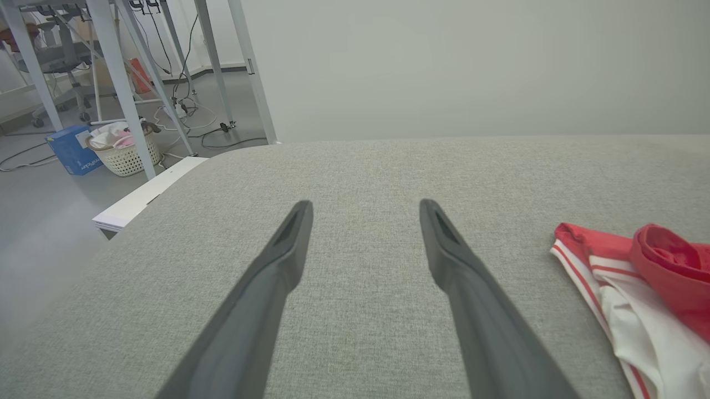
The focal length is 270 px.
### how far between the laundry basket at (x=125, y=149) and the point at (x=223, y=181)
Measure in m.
1.127 meters

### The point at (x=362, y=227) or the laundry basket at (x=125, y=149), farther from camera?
The laundry basket at (x=125, y=149)

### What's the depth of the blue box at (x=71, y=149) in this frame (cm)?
122.7 centimeters

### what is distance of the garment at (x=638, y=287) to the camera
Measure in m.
0.173 meters

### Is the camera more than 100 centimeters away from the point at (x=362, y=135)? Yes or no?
No

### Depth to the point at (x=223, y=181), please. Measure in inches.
14.8 inches

